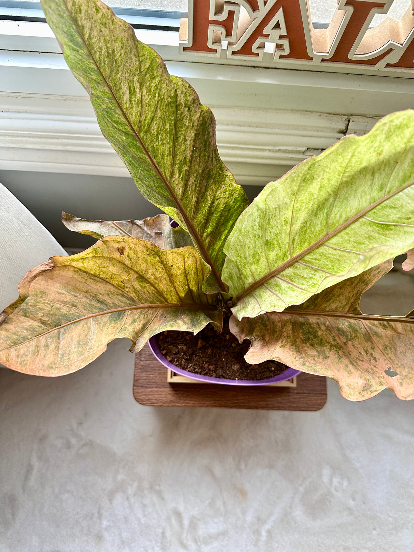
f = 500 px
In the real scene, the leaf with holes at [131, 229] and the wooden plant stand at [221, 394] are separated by 306 mm, point to point.
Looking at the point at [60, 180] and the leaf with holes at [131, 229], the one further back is the point at [60, 180].
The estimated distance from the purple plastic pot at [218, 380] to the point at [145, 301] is 163 mm.
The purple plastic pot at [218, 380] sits 689 mm from the camera.
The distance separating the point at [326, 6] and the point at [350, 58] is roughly 96 mm.
